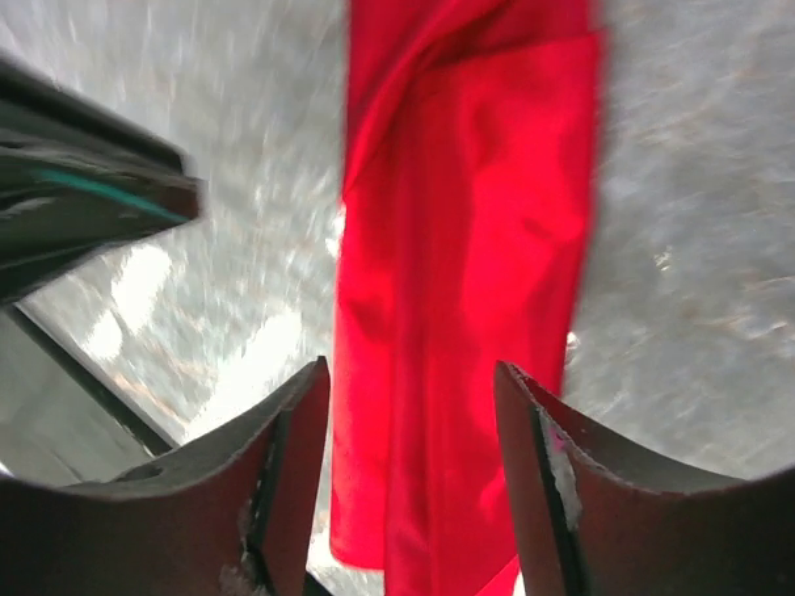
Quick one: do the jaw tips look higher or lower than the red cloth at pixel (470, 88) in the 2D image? Lower.
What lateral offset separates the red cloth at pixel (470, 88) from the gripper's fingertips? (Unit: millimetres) Right by 20 millimetres.
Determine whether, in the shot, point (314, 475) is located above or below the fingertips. Below.
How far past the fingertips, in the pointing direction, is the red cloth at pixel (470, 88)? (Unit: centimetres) 7.9 centimetres.
